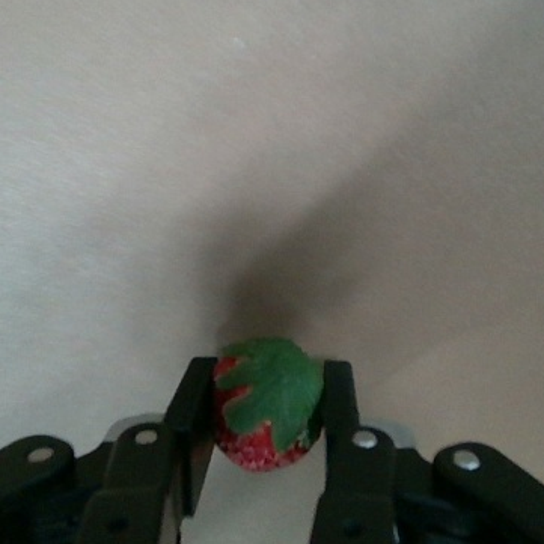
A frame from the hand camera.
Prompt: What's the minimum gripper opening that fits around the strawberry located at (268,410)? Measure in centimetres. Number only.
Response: 2.4

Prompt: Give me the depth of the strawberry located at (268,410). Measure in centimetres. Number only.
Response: 13.1

